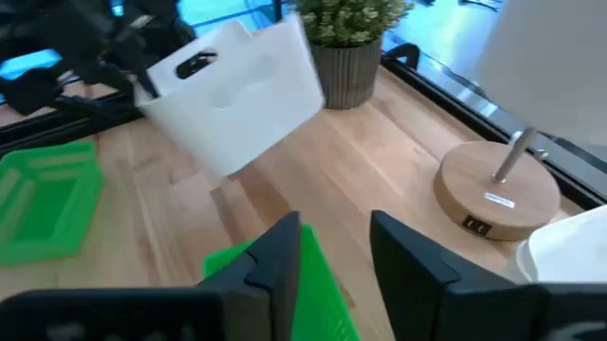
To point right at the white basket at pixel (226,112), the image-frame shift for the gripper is up.
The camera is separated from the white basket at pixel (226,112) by 24cm.
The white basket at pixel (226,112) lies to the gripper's left.
